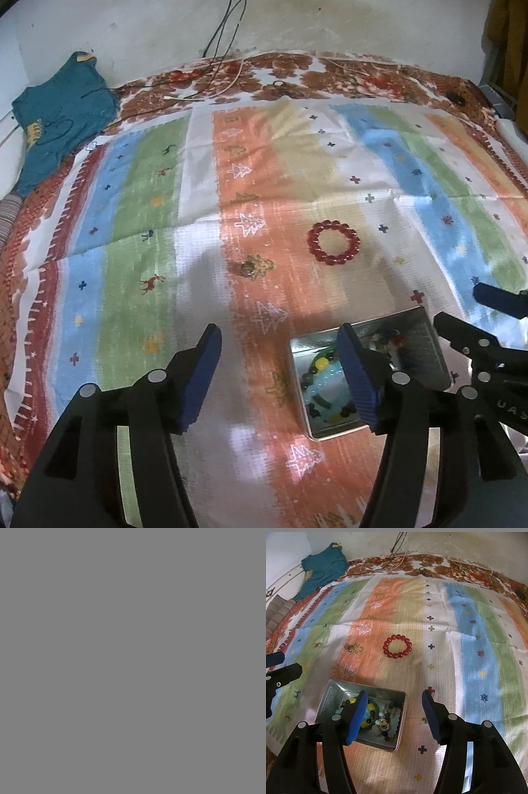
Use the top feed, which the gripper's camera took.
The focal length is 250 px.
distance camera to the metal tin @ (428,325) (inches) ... 7.8
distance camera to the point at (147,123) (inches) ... 21.9
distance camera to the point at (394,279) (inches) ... 11.6
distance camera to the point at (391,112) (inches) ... 22.1
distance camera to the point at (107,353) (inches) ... 9.9
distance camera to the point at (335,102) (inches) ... 22.7
